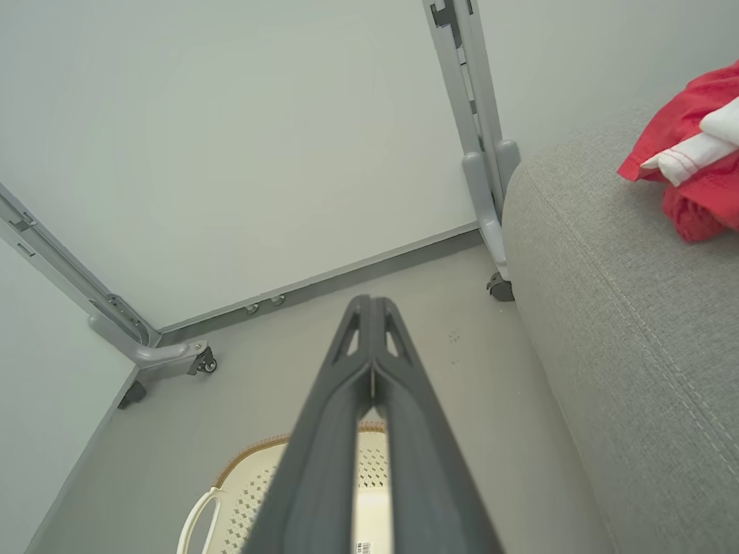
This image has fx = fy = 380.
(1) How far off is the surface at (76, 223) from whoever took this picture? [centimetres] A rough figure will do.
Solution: From where the picture was taken, the surface at (76, 223) is about 85 centimetres away.
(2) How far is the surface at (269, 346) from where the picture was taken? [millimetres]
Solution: The estimated depth of the surface at (269, 346) from the camera is 940 millimetres.
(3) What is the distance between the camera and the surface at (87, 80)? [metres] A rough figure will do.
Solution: The surface at (87, 80) is at a depth of 0.67 metres.
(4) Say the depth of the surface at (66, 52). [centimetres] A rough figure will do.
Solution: Looking through the camera, the surface at (66, 52) is about 64 centimetres away.
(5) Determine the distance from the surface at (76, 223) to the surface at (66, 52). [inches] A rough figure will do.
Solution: The distance of the surface at (76, 223) from the surface at (66, 52) is about 15 inches.
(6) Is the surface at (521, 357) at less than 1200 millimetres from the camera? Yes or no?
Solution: Yes.
